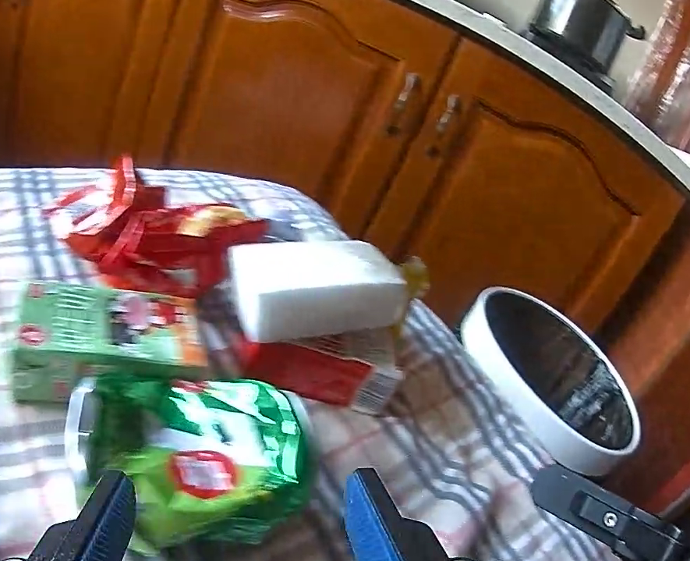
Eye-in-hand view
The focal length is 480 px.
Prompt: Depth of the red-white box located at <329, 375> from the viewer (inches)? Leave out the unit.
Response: 9.8

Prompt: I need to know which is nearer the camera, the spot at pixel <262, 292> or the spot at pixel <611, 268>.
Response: spot at pixel <262, 292>

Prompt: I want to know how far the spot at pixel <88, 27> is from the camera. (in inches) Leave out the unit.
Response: 30.0

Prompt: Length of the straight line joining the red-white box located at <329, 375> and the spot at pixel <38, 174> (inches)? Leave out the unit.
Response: 10.6

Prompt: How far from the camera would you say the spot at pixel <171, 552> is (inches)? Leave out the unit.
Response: 6.0

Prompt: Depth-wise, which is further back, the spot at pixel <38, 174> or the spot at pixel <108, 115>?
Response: spot at pixel <108, 115>

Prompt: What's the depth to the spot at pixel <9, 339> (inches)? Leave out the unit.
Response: 7.5

